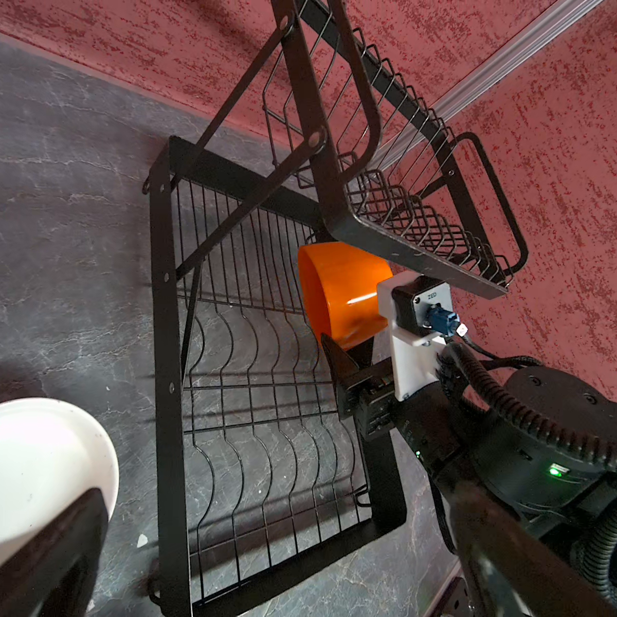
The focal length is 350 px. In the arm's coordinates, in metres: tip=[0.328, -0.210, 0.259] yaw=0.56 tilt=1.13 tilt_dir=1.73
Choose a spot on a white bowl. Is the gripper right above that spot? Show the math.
White bowl: pixel (17, 461)
Where the gripper would land: (64, 516)
Offset right in the picture ≈ -0.041 m
Offset up in the picture ≈ 0.033 m
Picture right, in the arm's axes = (cos(yaw), sin(yaw)) = (cos(0.56), sin(0.56)) = (0.847, 0.531)
Picture up, in the arm's axes = (-sin(yaw), cos(yaw)) = (-0.531, 0.847)
Move = offset right · picture right + offset up · picture up = -0.041 · (0.847, 0.531) + 0.033 · (-0.531, 0.847) = (-0.052, 0.006) m
Target = tip + move = (0.328, -0.210) + (-0.052, 0.006) = (0.276, -0.204) m
Distance to move = √((-0.052)² + 0.006²) = 0.052 m
Lined up (within 0.02 m)? 0.052 ≥ 0.02, so no
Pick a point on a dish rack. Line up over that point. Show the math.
Dish rack: pixel (277, 491)
Where the gripper would land: (64, 516)
Offset right in the picture ≈ 0.208 m
Offset up in the picture ≈ 0.021 m
Picture right, in the arm's axes = (cos(yaw), sin(yaw)) = (cos(0.56), sin(0.56)) = (0.847, 0.531)
Picture up, in the arm's axes = (-sin(yaw), cos(yaw)) = (-0.531, 0.847)
Move = offset right · picture right + offset up · picture up = 0.208 · (0.847, 0.531) + 0.021 · (-0.531, 0.847) = (0.165, 0.128) m
Target = tip + move = (0.328, -0.210) + (0.165, 0.128) = (0.493, -0.082) m
Distance to move = √(0.165² + 0.128²) = 0.209 m
Lined up before the move (within 0.02 m)? 0.209 ≥ 0.02, so no
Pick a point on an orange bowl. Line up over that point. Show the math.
Orange bowl: pixel (342, 273)
Where the gripper would land: (64, 516)
Offset right in the picture ≈ 0.160 m
Offset up in the picture ≈ 0.189 m
Picture right, in the arm's axes = (cos(yaw), sin(yaw)) = (cos(0.56), sin(0.56)) = (0.847, 0.531)
Picture up, in the arm's axes = (-sin(yaw), cos(yaw)) = (-0.531, 0.847)
Move = offset right · picture right + offset up · picture up = 0.160 · (0.847, 0.531) + 0.189 · (-0.531, 0.847) = (0.035, 0.245) m
Target = tip + move = (0.328, -0.210) + (0.035, 0.245) = (0.363, 0.035) m
Distance to move = √(0.035² + 0.245²) = 0.247 m
Lined up before the move (within 0.02 m)? 0.247 ≥ 0.02, so no
